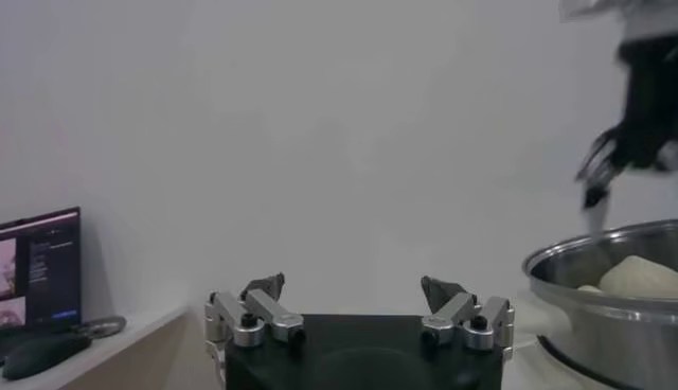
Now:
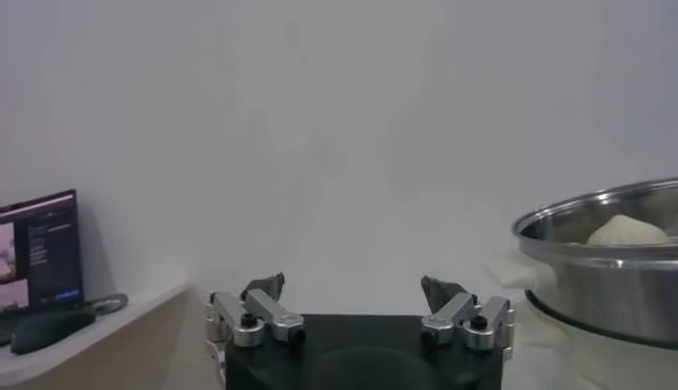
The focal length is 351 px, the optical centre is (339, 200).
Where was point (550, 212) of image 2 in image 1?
[561, 249]
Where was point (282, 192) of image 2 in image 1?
[286, 216]
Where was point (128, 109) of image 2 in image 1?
[137, 129]
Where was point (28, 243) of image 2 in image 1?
[29, 260]
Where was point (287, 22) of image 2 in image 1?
[297, 49]
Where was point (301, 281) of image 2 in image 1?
[303, 308]
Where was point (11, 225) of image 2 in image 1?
[13, 241]
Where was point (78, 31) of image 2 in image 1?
[93, 52]
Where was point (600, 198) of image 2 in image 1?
[612, 236]
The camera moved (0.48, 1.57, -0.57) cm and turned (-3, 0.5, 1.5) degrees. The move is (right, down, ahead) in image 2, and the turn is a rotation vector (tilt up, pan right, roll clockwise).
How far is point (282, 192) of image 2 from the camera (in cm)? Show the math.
Match in image 1: (286, 216)
Lens distortion: small
Corrected for the turn = (286, 216) rotated by (3, -0.5, -1.5) degrees = (283, 199)
Shift in y = 199 - 192 = 7 px, too small to triangulate
Estimated depth ~ 73.7 cm
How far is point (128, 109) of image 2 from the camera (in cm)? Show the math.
Match in image 1: (137, 129)
Lens distortion: small
Corrected for the turn = (137, 129) rotated by (3, -0.5, -1.5) degrees = (128, 115)
Shift in y = 115 - 109 = 6 px, too small to triangulate
Estimated depth ~ 78.9 cm
